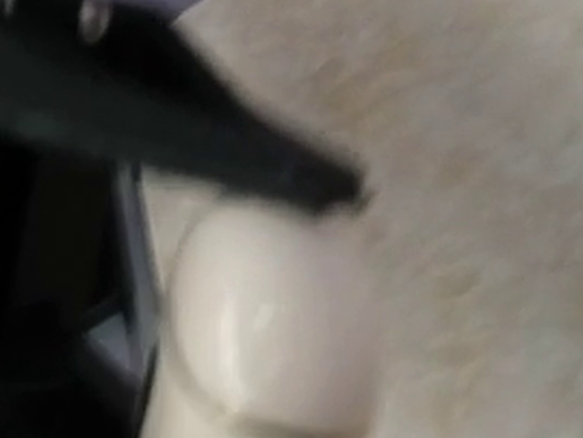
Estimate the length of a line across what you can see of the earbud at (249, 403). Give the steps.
True size ~ 2.4 cm
Endpoints: (152, 385), (369, 426)
Size in the image = sqrt((369 - 152)**2 + (426 - 385)**2) = 221 px
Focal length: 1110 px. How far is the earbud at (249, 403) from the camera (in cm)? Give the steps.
Distance from the camera = focal length * true size / size in the image = 1110 * 2.4 / 221 = 12.1 cm
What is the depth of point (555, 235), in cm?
44.5
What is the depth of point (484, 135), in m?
0.518
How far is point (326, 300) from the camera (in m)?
0.118
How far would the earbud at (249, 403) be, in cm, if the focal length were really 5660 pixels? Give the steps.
Distance from the camera = focal length * true size / size in the image = 5660 * 2.4 / 221 = 61.5 cm
